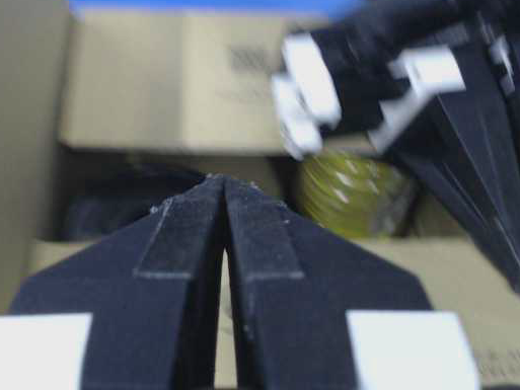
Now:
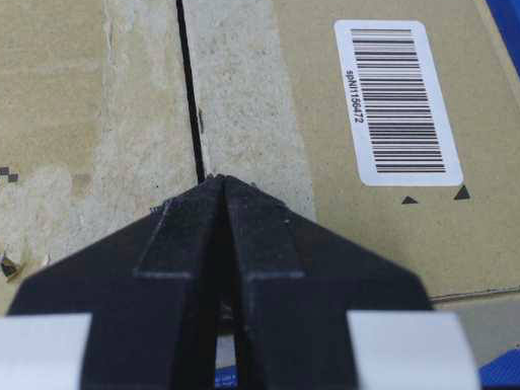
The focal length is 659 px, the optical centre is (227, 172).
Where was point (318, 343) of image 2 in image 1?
on the gripper
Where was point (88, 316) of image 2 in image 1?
on the gripper
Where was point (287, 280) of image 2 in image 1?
on the gripper
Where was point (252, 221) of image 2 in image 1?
on the gripper
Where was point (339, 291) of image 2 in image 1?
on the gripper
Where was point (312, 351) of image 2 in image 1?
on the gripper
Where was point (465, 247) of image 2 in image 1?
out of view
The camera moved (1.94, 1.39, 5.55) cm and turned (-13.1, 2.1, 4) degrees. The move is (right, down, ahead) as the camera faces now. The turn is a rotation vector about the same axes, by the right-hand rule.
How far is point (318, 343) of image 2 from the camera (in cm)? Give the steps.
Same point in image 1: it moves with the camera, so can't triangulate
Depth by eye ~ 8.0 cm
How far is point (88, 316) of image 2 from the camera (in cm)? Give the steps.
Same point in image 1: it moves with the camera, so can't triangulate
Depth by eye ~ 8.5 cm
